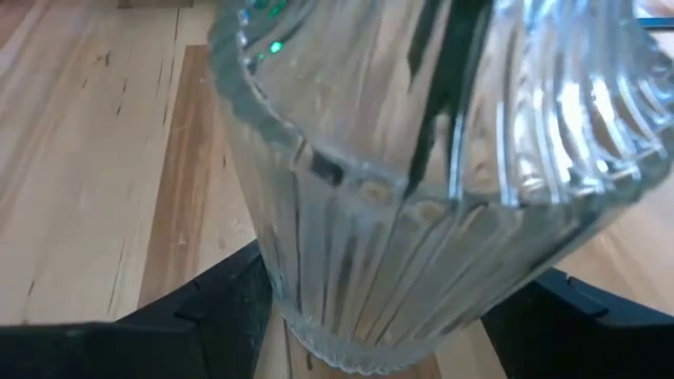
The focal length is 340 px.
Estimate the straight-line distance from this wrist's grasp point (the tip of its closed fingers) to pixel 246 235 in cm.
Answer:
4.3

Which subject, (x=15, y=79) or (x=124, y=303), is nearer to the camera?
(x=124, y=303)

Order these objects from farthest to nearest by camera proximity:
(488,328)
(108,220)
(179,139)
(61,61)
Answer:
(61,61) > (179,139) > (108,220) > (488,328)

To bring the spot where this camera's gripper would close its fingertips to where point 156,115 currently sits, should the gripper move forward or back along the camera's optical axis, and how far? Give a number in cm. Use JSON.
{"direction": "forward", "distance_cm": 3.4}

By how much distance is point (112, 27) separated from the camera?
0.176 m

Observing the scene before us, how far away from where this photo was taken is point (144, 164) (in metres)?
0.128

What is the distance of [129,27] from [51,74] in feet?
0.148

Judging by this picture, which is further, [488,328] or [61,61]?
[61,61]

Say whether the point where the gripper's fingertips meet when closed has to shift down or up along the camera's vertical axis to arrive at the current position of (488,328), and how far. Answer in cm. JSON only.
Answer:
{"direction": "down", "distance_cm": 1.9}

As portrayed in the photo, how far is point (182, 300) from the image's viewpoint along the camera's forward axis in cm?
6.5

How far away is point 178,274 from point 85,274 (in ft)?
0.091

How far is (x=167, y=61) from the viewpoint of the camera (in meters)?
0.164

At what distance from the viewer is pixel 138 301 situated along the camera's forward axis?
0.100 m

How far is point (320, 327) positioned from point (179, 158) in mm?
87

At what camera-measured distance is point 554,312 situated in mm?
67

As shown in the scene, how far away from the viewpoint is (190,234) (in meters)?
0.113

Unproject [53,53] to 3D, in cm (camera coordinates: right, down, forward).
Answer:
(-13.8, -6.5, 16.1)

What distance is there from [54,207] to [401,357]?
122mm

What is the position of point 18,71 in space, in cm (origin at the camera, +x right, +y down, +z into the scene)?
(-14.6, -5.3, 15.2)

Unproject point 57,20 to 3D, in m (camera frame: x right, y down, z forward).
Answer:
(-0.149, -0.088, 0.177)

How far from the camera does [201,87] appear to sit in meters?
0.155

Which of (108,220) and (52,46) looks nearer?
(108,220)

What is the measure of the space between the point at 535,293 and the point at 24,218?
0.499 feet

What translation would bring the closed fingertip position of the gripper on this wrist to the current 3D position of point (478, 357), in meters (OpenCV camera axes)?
(0.028, 0.029, -0.012)

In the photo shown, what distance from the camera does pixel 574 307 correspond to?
0.063 m

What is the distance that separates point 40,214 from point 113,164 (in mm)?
27

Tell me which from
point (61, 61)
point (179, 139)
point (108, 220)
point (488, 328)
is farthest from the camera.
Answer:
point (61, 61)
